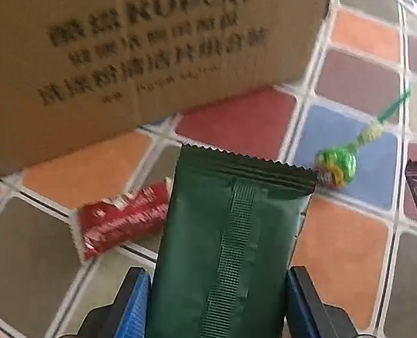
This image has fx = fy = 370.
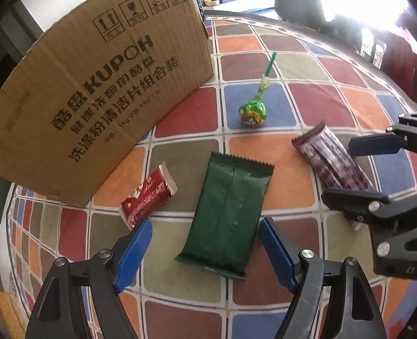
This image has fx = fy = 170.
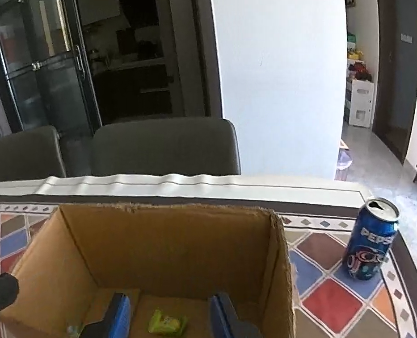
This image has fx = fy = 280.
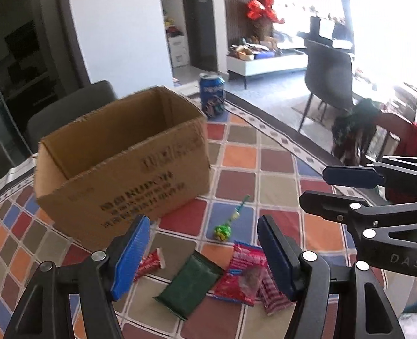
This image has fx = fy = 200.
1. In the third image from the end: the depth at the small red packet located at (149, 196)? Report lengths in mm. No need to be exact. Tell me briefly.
Estimated at 127 millimetres.
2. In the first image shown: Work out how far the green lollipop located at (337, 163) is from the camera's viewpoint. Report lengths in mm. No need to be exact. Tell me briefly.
Approximately 193 millimetres.
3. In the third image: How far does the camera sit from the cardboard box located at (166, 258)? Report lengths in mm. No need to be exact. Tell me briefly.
Roughly 284 millimetres.
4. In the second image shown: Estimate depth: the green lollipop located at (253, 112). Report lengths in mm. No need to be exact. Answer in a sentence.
It's roughly 133 millimetres from the lens.
